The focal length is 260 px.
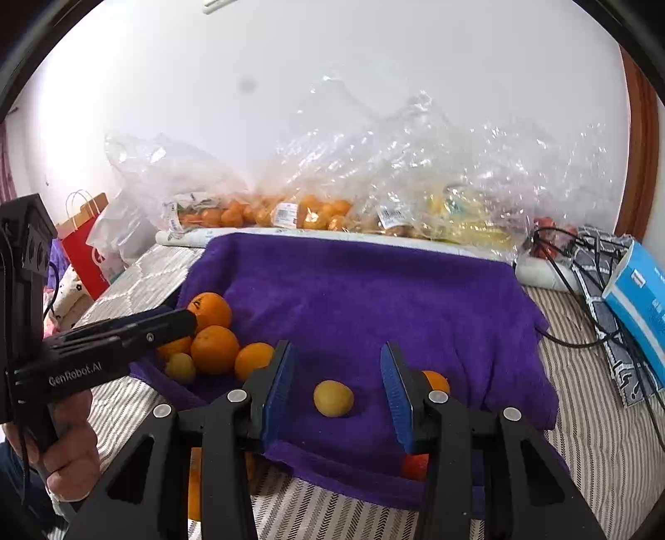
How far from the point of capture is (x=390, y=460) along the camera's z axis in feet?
0.409

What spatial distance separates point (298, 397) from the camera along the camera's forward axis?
0.168 meters

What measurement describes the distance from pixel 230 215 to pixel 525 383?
1.499ft

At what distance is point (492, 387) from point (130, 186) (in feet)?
1.693

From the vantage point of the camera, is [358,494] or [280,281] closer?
[358,494]

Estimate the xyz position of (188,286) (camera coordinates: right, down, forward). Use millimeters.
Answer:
(-162, 4, 245)

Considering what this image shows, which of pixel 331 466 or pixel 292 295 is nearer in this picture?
pixel 331 466

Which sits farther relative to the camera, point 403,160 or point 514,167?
point 403,160

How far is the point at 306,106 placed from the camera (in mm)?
289

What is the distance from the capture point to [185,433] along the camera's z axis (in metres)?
0.061

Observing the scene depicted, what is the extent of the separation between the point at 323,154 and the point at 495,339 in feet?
1.056

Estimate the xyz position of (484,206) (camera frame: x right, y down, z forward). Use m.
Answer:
(0.165, -0.086, 0.245)

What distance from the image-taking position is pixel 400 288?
0.247 metres

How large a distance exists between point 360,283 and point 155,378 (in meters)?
0.210

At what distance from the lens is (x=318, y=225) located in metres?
0.339

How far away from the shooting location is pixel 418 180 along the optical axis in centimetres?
29.8

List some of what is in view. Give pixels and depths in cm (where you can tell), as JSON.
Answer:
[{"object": "purple towel", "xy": [373, 298], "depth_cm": 24.2}, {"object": "blue box", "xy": [641, 304]}, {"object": "small yellow fruit", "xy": [334, 398], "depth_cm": 14.7}, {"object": "red paper bag", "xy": [82, 245]}, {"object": "orange", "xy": [435, 382]}, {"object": "oranges", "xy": [214, 348], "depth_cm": 17.6}]

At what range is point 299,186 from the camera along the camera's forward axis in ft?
1.185
